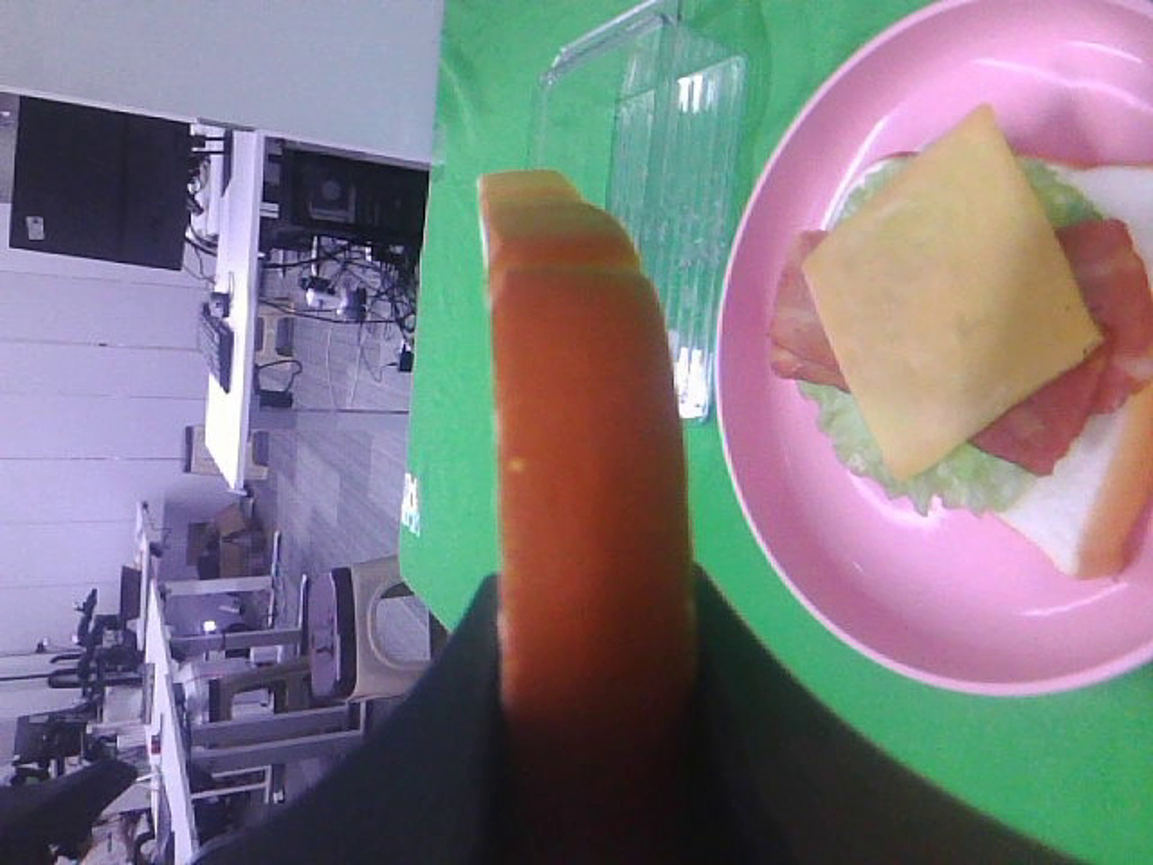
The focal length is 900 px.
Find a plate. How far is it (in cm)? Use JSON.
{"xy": [943, 595], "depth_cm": 29.1}
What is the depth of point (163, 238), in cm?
213.8
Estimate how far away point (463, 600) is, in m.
0.685
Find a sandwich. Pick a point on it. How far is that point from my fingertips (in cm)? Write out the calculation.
Where the fingertips would meet: at (578, 633), depth ≈ 12.0 cm
Sandwich: at (962, 325), depth ≈ 26.2 cm
Ahead = object depth − fingertip depth = 26.2 − 12.0 = 14.2 cm
Right of the fingertips ≈ 11.1 cm
Down from the fingertips ≈ -5.3 cm
Distance = √(ahead² + right² + down²) = √(14.2² + 11.1² + (-5.3)²) = 18.8 cm
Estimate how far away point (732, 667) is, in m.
0.090
